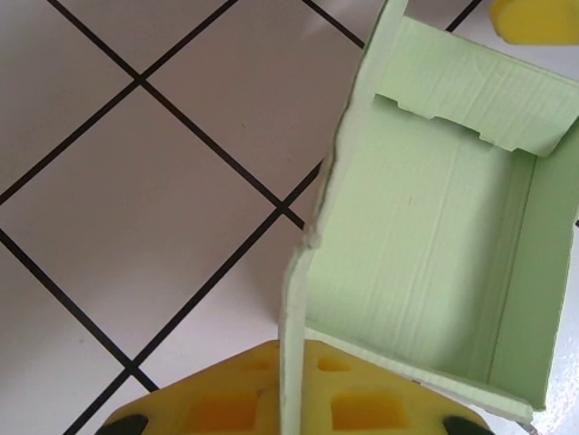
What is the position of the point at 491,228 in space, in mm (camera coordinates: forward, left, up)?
(240, -103, -6)

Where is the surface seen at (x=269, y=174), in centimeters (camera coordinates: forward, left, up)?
(23.5, 1.0, 2.2)

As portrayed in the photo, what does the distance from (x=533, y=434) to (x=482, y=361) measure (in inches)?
1.53

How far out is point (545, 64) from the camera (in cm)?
26.7

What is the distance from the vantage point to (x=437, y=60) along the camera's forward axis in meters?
0.219

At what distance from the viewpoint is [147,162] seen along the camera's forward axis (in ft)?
0.755

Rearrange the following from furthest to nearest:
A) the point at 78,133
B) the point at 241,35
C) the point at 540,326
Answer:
the point at 241,35 > the point at 78,133 > the point at 540,326

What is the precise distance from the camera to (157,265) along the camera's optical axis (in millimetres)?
220

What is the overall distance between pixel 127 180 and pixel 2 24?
4.37 inches

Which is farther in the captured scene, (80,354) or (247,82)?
(247,82)

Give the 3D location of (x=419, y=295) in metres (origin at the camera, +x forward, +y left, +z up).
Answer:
(0.228, -0.062, -0.037)

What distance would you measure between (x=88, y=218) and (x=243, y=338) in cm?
9.3

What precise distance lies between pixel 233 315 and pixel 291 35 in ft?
0.501

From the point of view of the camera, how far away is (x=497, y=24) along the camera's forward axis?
0.644 ft

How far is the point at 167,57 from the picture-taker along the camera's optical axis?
24.4cm

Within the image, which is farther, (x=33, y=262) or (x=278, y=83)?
(x=278, y=83)

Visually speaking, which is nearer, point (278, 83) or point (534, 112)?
point (534, 112)

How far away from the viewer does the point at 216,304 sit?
0.218 metres

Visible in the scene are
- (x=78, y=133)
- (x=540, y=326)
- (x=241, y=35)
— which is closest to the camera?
(x=540, y=326)

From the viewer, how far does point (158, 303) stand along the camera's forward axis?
0.216 metres

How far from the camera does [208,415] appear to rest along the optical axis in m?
0.072

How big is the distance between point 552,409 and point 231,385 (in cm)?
20.8

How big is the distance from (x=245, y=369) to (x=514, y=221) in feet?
0.669
